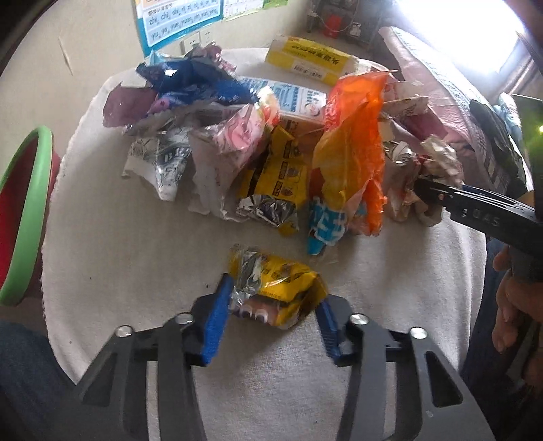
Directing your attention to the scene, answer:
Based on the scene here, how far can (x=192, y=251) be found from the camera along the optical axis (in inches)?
5.39

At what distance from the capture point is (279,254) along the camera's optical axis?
0.473 feet

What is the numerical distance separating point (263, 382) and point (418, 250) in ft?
0.57

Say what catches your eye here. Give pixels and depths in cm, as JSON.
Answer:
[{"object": "white towel-covered tabletop", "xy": [142, 237], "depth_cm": 13.4}]

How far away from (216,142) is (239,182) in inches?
1.80

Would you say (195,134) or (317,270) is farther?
(317,270)

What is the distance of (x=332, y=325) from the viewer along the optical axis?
7.7 cm

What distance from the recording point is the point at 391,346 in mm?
61

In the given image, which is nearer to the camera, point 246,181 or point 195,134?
point 195,134

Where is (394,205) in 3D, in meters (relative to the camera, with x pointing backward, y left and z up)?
(-0.164, -0.110, 0.021)

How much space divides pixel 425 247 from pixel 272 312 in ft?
0.53

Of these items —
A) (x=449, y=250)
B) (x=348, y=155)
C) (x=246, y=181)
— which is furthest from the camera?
(x=449, y=250)

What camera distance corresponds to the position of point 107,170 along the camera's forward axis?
5.75 inches

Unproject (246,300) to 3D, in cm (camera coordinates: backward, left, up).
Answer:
(-11.0, 1.4, -4.0)

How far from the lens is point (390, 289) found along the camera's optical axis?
14.6 centimetres

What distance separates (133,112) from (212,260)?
14.5 centimetres

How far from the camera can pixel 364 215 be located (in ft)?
0.40

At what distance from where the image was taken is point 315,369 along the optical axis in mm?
121
